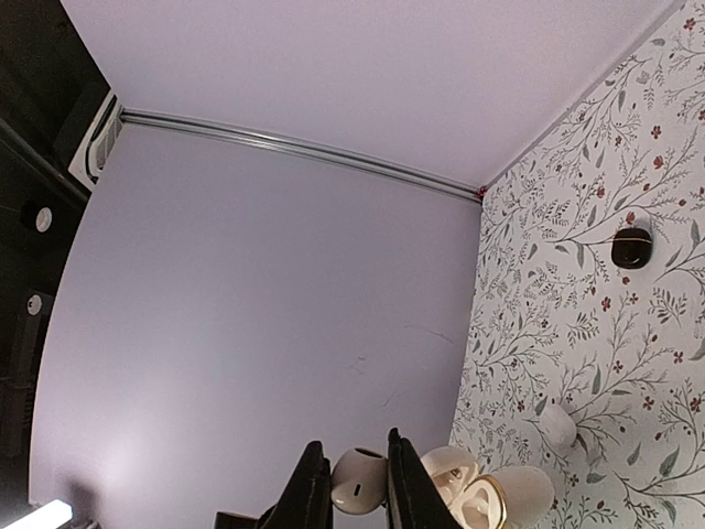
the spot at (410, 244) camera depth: 0.86 metres.
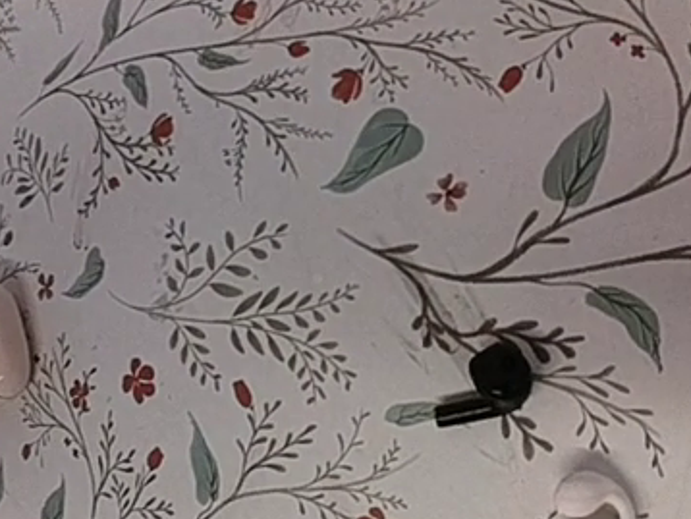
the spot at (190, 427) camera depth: 0.22 metres.
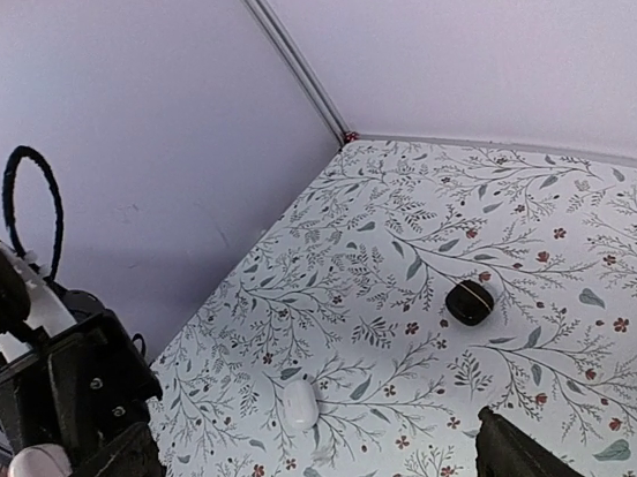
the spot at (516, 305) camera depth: 0.39 metres.
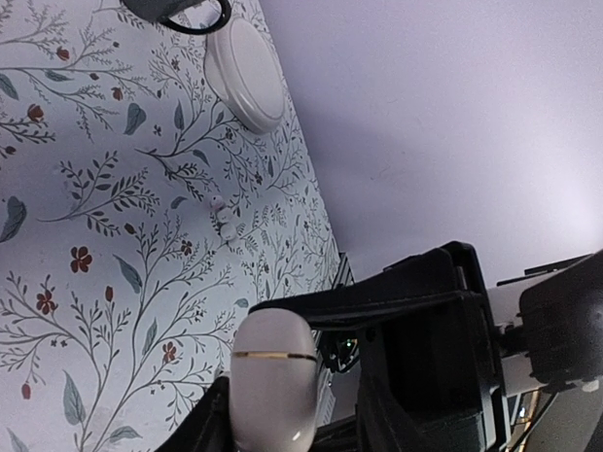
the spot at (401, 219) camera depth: 0.71 metres.
